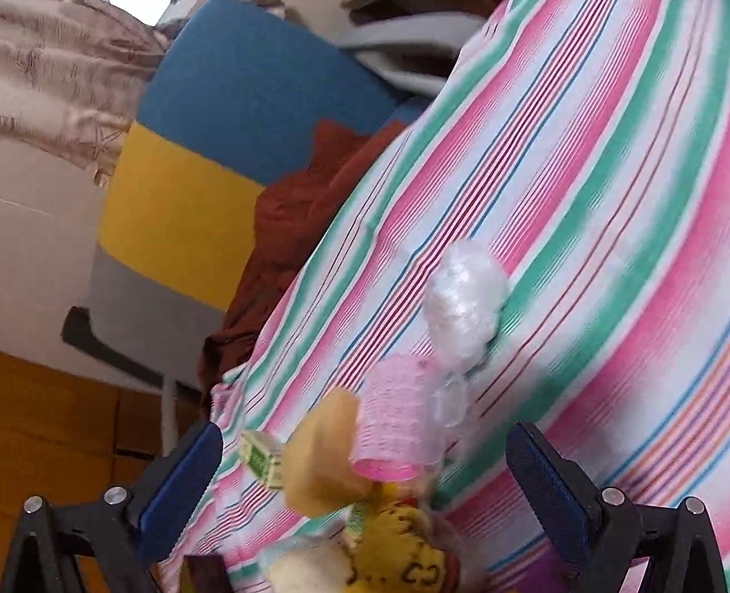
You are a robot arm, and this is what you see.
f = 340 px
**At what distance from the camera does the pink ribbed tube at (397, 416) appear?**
The depth is 5.9 inches.

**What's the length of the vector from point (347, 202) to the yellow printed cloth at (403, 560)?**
About 10.7 inches apart.

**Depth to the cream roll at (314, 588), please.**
4.8 inches from the camera.

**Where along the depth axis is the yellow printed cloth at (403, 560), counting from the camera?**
Roughly 4.2 inches from the viewpoint.

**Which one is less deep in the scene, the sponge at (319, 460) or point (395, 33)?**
The sponge at (319, 460), it seems.

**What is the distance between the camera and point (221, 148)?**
About 26.9 inches.

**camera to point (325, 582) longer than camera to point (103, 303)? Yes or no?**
no

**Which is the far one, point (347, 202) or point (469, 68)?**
Point (347, 202).

